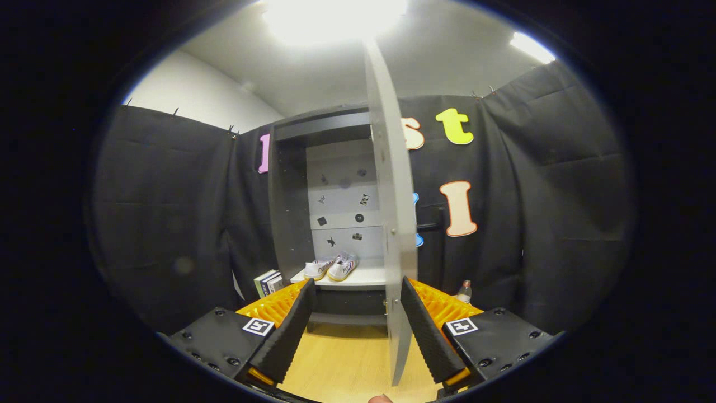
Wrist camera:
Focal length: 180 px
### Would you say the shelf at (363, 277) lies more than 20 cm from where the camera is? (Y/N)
Y.

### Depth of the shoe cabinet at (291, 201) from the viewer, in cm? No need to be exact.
Roughly 66 cm.

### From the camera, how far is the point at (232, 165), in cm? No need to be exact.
Roughly 110 cm.

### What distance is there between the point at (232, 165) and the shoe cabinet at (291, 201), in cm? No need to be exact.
Roughly 91 cm.

